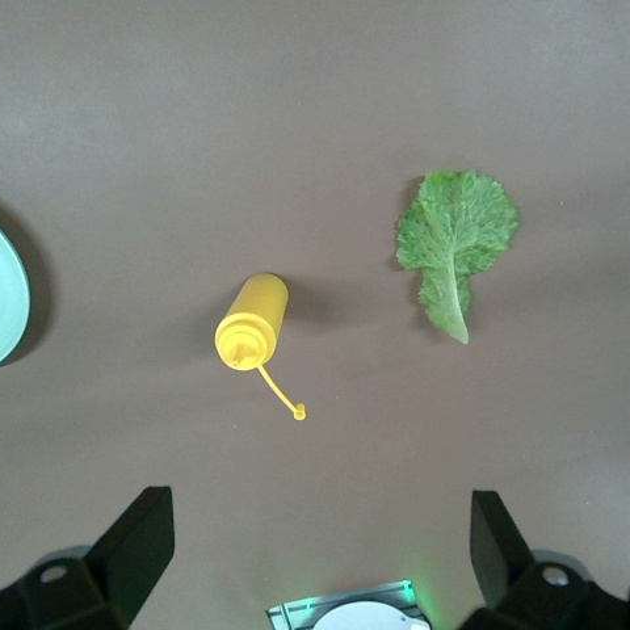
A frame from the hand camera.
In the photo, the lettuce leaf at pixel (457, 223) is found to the right of the gripper.
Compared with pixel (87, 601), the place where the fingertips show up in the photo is higher.
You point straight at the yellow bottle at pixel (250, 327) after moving 7cm to the left and 3cm up.
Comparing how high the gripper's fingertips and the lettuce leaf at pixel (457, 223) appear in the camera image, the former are lower.
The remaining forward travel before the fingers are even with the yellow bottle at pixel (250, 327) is 23cm.
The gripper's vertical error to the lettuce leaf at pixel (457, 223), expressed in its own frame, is 11cm up.
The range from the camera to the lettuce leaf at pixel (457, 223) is 50cm.
